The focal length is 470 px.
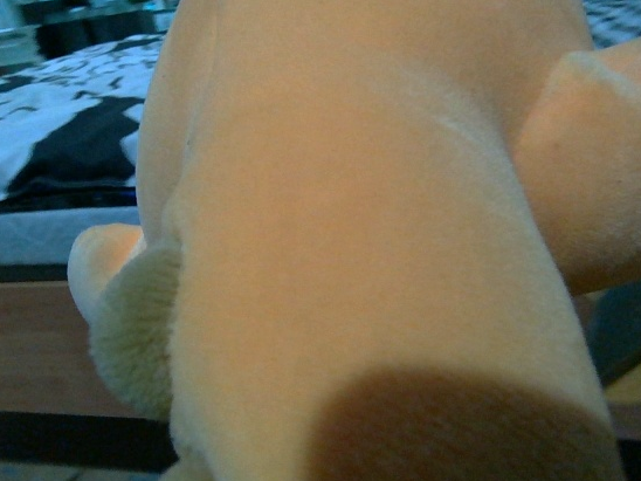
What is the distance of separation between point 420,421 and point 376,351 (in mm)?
11

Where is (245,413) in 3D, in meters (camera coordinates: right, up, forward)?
(-0.011, -0.025, 0.067)

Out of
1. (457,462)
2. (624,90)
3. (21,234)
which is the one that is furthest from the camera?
(21,234)

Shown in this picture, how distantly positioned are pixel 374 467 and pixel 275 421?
0.048 ft

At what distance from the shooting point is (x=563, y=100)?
86mm

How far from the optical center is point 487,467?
6.1 cm

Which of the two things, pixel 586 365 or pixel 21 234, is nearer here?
pixel 586 365

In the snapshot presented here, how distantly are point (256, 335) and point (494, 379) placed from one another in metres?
0.03

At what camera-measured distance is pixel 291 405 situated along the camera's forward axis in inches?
2.52

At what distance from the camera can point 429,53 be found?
7.8 centimetres

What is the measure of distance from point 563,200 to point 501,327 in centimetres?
3.3

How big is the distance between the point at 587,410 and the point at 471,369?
18mm

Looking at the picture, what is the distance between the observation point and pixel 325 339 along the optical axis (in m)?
0.07

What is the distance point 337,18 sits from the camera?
0.08 metres

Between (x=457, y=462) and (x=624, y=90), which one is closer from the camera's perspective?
(x=457, y=462)

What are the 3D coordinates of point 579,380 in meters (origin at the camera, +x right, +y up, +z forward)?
(0.037, -0.020, 0.066)

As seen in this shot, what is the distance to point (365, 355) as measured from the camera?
6.3 centimetres

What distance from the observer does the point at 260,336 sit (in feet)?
0.22

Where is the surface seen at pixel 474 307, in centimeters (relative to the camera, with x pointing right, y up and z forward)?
(2.2, -0.9, 6.6)

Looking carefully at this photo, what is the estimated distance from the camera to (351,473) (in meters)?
0.06

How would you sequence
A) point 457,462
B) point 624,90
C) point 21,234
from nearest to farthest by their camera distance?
point 457,462 < point 624,90 < point 21,234
